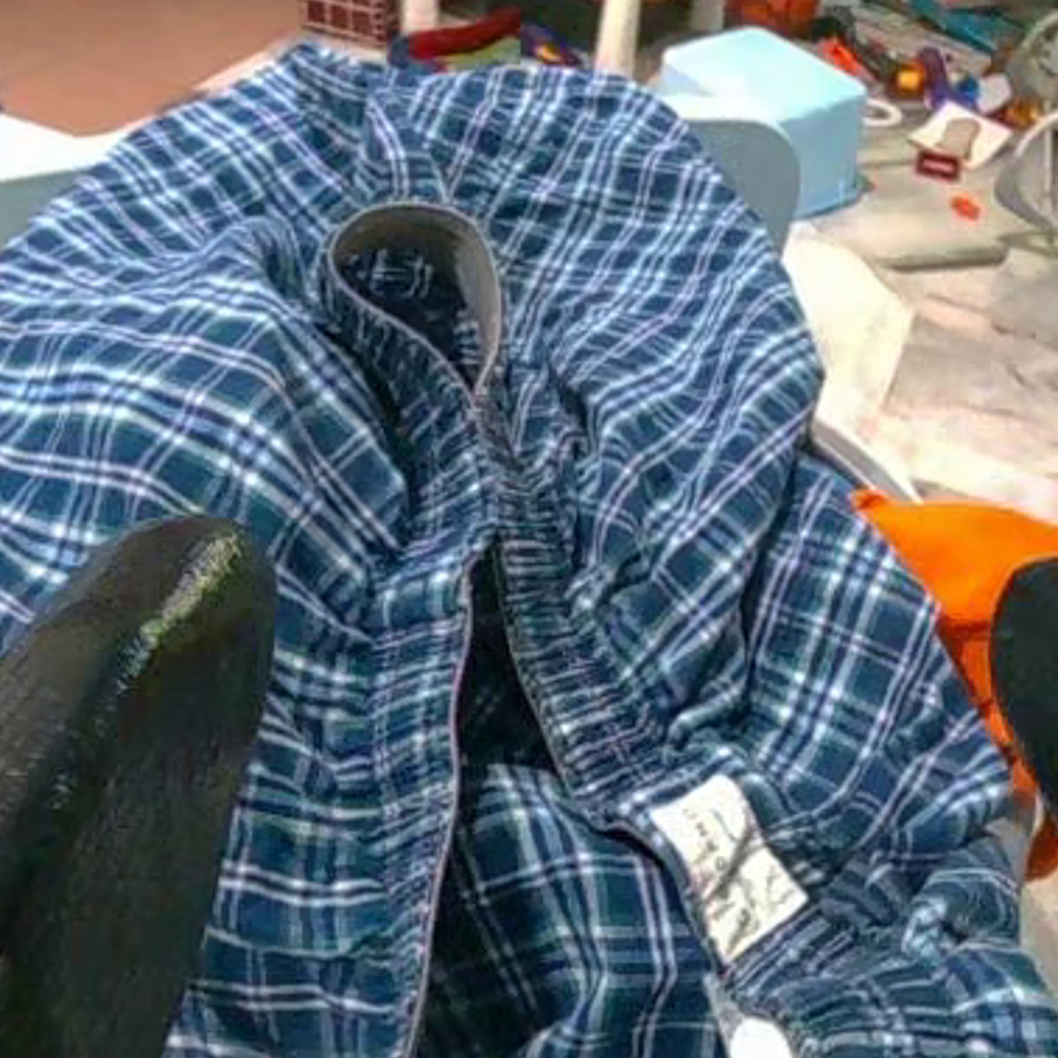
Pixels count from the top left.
Input: What length does the white label at pixel [748, 894] have, in millimeters? A rough figure will do.
Output: 34
Input: How much distance separates the camera from the white label at pixel [748, 894], in millimeters? A rough figure will do.
Output: 255
Input: From this vantage point, how far off is the shirt at pixel [625, 796], in millimeters? A rough figure will do.
Output: 266
Input: What is the distance between the white label at pixel [748, 894] and the shirt at pixel [625, 796], measured point to point, in millimeters? A rough figure will do.
Output: 35
